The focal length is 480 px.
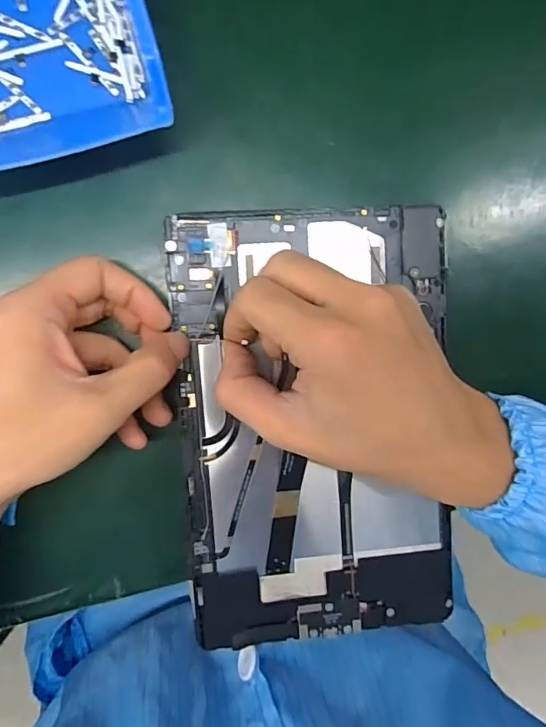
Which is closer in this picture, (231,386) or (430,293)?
(231,386)

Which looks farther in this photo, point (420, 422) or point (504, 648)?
point (504, 648)

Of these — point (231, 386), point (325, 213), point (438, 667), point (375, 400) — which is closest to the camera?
point (375, 400)

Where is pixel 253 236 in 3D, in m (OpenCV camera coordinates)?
(-0.011, -0.067, 0.253)

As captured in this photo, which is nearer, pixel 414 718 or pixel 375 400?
pixel 375 400

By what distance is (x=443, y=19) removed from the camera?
1.998 ft

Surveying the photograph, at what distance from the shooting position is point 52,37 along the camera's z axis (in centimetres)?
25.0

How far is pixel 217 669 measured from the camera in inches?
11.89

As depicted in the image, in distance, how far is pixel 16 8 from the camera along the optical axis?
0.246 meters

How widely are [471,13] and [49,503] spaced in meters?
0.710

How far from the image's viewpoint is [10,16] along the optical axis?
246mm

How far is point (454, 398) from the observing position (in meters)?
0.210

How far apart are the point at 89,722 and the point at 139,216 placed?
0.299 m

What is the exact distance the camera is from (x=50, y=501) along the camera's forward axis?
276 mm

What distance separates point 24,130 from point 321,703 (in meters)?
0.346

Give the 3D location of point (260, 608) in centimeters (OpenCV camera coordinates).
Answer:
(-0.7, 14.0, 27.4)

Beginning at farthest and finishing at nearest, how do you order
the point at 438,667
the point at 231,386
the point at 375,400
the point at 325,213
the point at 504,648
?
the point at 504,648, the point at 438,667, the point at 325,213, the point at 231,386, the point at 375,400

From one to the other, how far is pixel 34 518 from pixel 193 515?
0.302 ft

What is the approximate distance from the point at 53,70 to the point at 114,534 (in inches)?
10.27

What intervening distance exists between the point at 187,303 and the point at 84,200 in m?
0.086

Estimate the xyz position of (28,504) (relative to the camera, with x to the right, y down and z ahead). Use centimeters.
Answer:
(-13.8, 8.0, 27.1)

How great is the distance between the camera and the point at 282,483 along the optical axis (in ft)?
0.879

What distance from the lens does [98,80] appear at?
25.6cm
